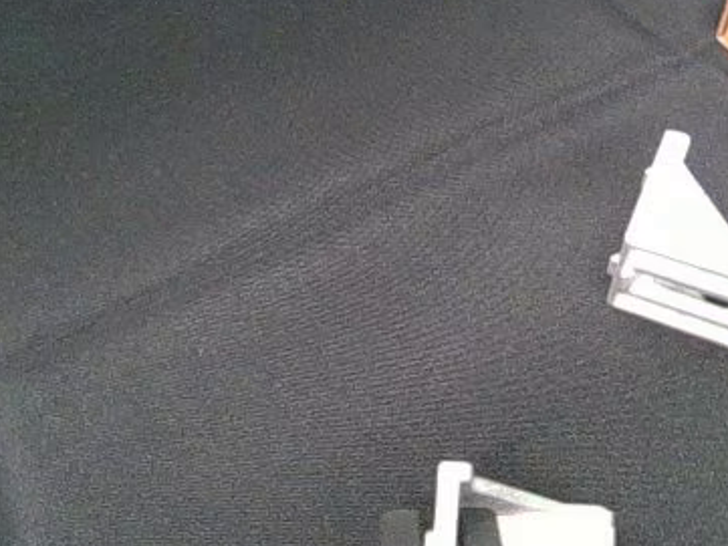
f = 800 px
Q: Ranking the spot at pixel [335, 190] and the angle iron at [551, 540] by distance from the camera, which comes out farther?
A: spot at pixel [335, 190]
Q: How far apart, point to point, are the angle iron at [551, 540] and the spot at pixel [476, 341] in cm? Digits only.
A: 6.0
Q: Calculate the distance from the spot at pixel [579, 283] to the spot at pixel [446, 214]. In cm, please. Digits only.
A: 4.6
